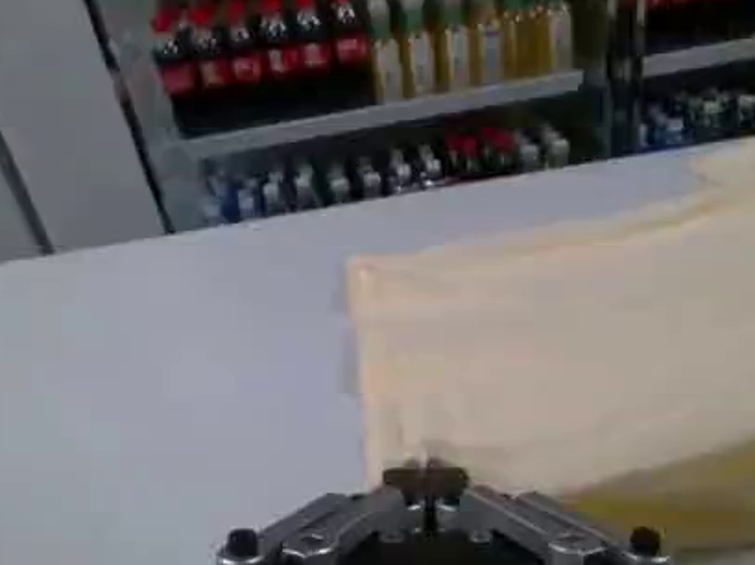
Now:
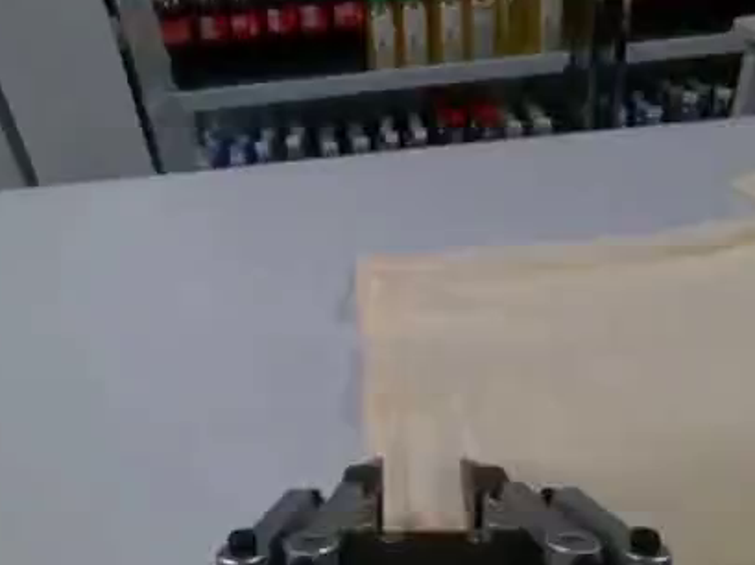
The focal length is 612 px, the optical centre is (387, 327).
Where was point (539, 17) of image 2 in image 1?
[549, 38]
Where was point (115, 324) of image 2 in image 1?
[118, 418]
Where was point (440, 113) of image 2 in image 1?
[451, 143]
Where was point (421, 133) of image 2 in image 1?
[434, 165]
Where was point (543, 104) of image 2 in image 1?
[558, 125]
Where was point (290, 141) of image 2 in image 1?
[299, 181]
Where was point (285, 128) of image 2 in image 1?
[293, 169]
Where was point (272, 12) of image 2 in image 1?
[273, 52]
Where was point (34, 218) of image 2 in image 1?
[31, 291]
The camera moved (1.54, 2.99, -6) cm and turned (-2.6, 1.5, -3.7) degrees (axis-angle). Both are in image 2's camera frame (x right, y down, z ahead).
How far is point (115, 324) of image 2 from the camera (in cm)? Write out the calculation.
Same point in image 1: (118, 418)
Lens distortion: small
With the camera's turn undone = (118, 418) rotated by (2.6, -1.5, 3.7) degrees = (96, 373)
Parallax in y = 373 − 324 = 49 px
Pixels from centre = 373 − 327 = 46 px
Depth = (focal length × move down − pixels from centre × move ahead) ÷ parallax = (612 × 2.99 − 46 × (-6)) ÷ 49 = (1829.88 − (-276)) ÷ 49 = 2105.88 ÷ 49 = 43.0 cm
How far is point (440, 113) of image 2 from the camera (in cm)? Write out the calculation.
Same point in image 1: (451, 143)
Lens distortion: small
With the camera's turn undone = (451, 143) rotated by (2.6, -1.5, 3.7) degrees = (448, 117)
Parallax in x = 448 − 440 = 8 px, too small to triangulate
Depth by eye ≈ 143.1 cm
